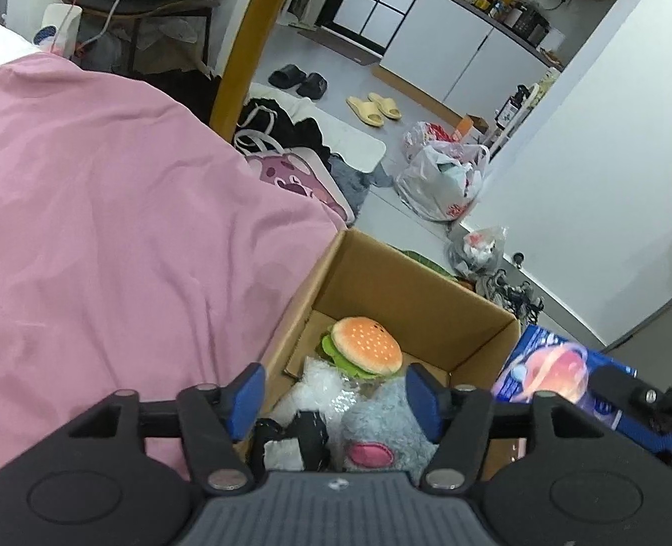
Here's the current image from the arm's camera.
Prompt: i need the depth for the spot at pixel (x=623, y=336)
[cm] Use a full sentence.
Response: The camera is separated from the spot at pixel (x=623, y=336) by 122.1 cm.

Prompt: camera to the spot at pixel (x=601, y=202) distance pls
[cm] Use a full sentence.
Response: Measured from the camera, the spot at pixel (x=601, y=202) is 100.9 cm away.

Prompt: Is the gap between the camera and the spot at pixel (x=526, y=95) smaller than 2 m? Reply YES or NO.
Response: YES

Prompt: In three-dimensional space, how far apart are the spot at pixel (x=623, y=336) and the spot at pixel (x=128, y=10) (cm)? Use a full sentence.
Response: A string stretched from the spot at pixel (x=623, y=336) to the spot at pixel (x=128, y=10) would measure 209.8 cm.

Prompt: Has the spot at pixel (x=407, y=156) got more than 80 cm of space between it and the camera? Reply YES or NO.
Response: YES

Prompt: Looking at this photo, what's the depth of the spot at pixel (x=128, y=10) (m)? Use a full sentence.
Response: The camera sees the spot at pixel (x=128, y=10) at a depth of 0.680 m.

